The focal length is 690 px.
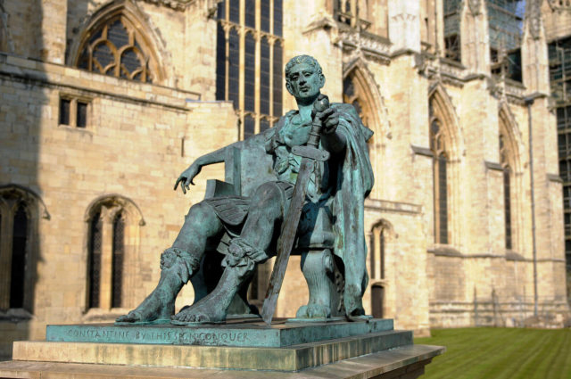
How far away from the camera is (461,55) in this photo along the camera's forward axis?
3725cm

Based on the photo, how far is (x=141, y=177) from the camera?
16.2 metres

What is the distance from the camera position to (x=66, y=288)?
14648mm

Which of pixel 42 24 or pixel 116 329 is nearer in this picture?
pixel 116 329

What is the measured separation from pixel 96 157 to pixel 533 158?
3172cm

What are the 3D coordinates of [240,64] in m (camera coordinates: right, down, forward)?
(-1.78, -4.95, 27.16)

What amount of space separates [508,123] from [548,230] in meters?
6.57

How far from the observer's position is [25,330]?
45.8ft

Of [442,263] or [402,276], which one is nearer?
[402,276]

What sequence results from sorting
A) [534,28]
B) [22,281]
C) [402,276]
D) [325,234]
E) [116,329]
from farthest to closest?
1. [534,28]
2. [402,276]
3. [22,281]
4. [325,234]
5. [116,329]

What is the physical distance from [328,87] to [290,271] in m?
10.2

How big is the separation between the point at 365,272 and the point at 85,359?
73.7 inches

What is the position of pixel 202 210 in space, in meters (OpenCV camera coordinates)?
(-0.48, 0.12, 3.99)

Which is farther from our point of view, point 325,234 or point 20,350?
point 325,234

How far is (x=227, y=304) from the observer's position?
11.7ft

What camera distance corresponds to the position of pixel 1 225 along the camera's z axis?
14234mm

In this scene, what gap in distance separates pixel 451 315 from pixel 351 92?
11.9m

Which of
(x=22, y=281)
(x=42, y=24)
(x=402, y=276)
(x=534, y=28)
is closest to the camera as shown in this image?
(x=22, y=281)

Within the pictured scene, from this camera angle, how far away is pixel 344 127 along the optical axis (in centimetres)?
440

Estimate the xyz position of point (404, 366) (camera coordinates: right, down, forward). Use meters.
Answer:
(0.74, 1.11, 4.29)

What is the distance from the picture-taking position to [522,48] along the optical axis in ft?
136

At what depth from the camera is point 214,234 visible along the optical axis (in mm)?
4023

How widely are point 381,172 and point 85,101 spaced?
18.8 m
